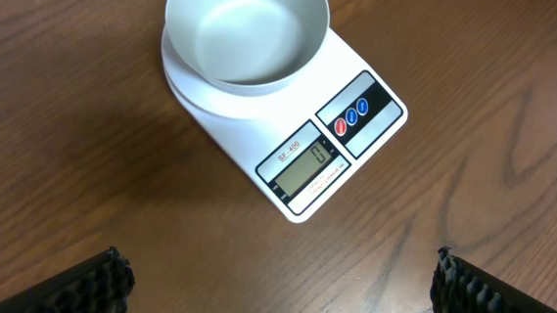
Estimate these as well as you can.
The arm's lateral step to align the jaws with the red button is 4.9 cm to the right.
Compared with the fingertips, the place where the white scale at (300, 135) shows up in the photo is higher.
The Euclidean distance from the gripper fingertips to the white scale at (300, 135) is 19.1 cm.
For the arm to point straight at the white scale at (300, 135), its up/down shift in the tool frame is 3.0 cm down.
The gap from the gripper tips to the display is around 18.8 cm.
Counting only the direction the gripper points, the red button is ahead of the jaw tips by 19.9 cm.
